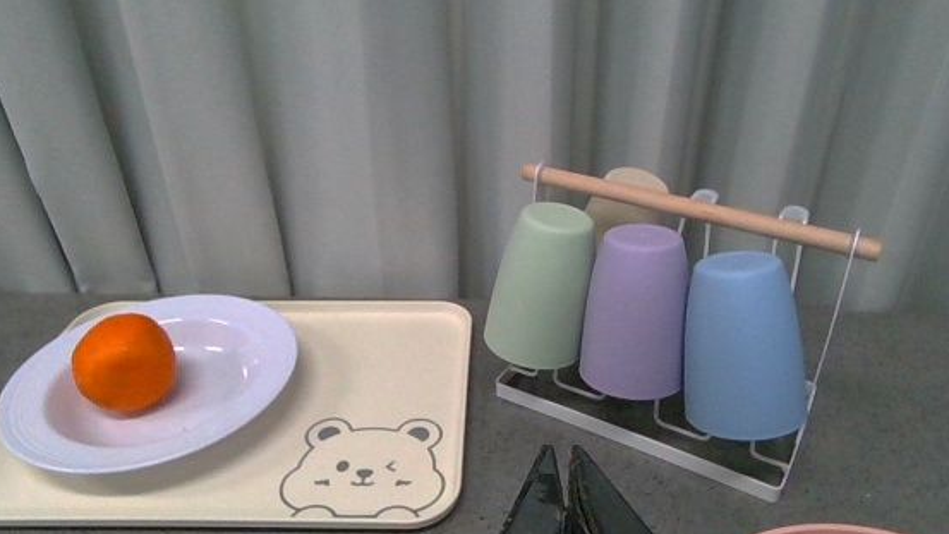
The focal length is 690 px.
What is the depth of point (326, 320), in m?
0.678
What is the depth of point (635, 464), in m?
0.508
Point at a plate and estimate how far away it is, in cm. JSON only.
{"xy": [234, 344], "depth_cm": 62.2}
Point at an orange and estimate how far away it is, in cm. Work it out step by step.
Pixel: (122, 361)
Endpoints: (91, 330), (160, 399)
Apparent size = √((160 - 91)² + (399 - 330)²) = 98 px
Actual size ≈ 7.5 cm
Distance = focal length · actual size / apparent size = 690 · 7.5 / 98 = 52.8 cm
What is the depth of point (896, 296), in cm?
68.8
